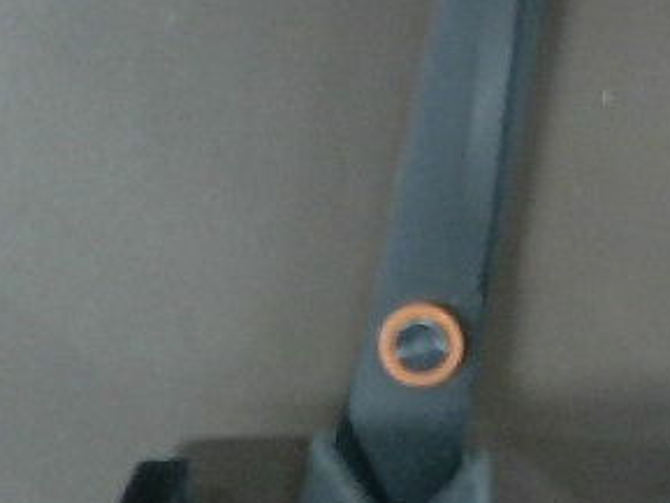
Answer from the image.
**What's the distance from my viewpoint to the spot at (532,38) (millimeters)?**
Around 131mm.

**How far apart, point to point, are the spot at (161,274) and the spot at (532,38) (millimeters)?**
Roughly 58mm.

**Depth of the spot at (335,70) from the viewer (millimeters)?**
Close to 138mm.

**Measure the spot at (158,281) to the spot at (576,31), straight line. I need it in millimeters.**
It comes to 64mm.

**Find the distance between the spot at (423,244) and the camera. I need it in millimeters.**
Roughly 138mm from the viewpoint.

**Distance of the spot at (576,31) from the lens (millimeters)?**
Roughly 134mm.

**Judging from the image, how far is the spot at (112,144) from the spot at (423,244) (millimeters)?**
About 43mm apart.

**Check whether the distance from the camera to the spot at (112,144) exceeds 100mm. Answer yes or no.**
yes

